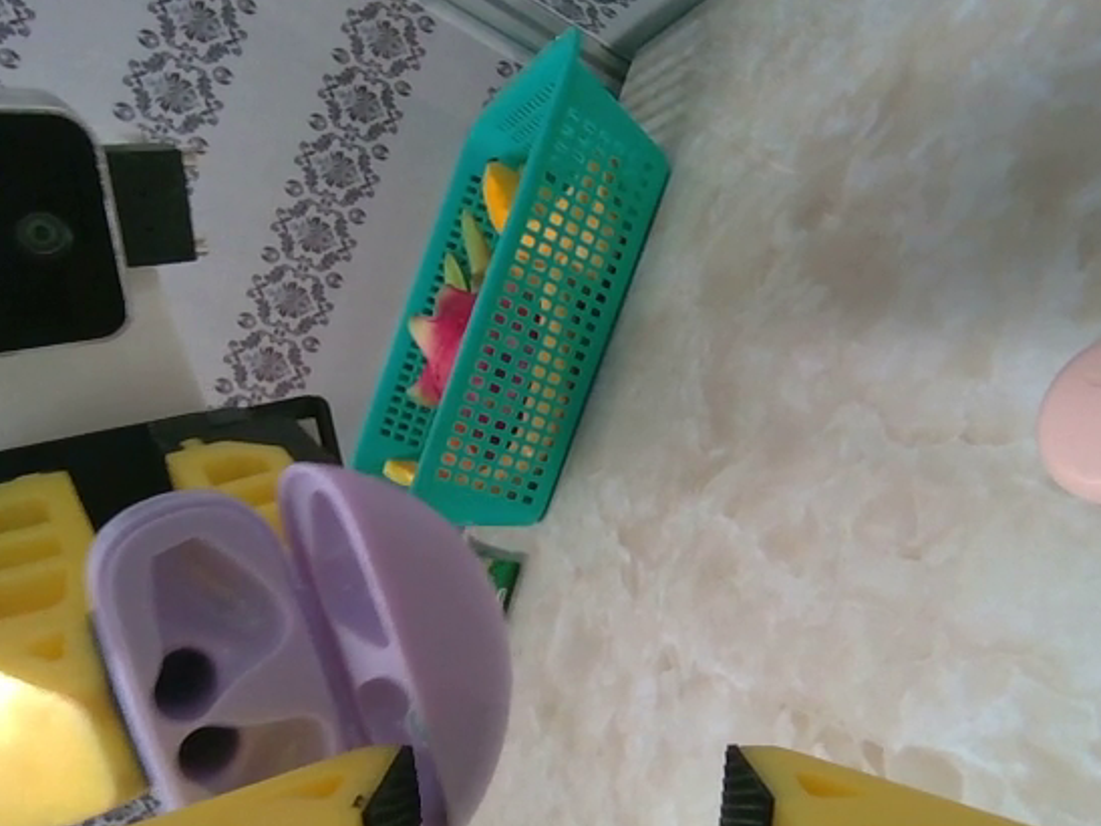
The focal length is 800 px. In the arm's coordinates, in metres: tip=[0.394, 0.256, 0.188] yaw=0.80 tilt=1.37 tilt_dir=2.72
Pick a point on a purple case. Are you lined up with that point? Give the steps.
Purple case: pixel (260, 659)
Where the gripper would land if lowered straight down: (573, 785)
Error right in the image ≈ -0.010 m
Error up in the image ≈ 0.011 m
Image right, in the arm's axes = (cos(yaw), sin(yaw)) = (cos(0.80), sin(0.80)) = (0.697, 0.717)
Image up, in the arm's axes = (-sin(yaw), cos(yaw)) = (-0.717, 0.697)
Move = error right · image right + error up · image up = -0.010 · (0.697, 0.717) + 0.011 · (-0.717, 0.697) = (-0.015, 0.000) m
Goal = tip + move = (0.394, 0.256) + (-0.015, 0.000) = (0.379, 0.256) m
Length of the move = √((-0.015)² + 0.000²) = 0.015 m
Lined up (within 0.02 m)? 0.015 < 0.02, so yes
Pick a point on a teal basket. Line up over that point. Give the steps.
Teal basket: pixel (490, 448)
Where the gripper would land if lowered straight down: (573, 785)
Error right in the image ≈ -0.272 m
Error up in the image ≈ 0.329 m
Image right, in the arm's axes = (cos(yaw), sin(yaw)) = (cos(0.80), sin(0.80)) = (0.697, 0.717)
Image up, in the arm's axes = (-sin(yaw), cos(yaw)) = (-0.717, 0.697)
Move = error right · image right + error up · image up = -0.272 · (0.697, 0.717) + 0.329 · (-0.717, 0.697) = (-0.425, 0.034) m
Goal = tip + move = (0.394, 0.256) + (-0.425, 0.034) = (-0.031, 0.290) m
Length of the move = √((-0.425)² + 0.034²) = 0.426 m
Already lined up (within 0.02 m)? 0.426 ≥ 0.02, so no
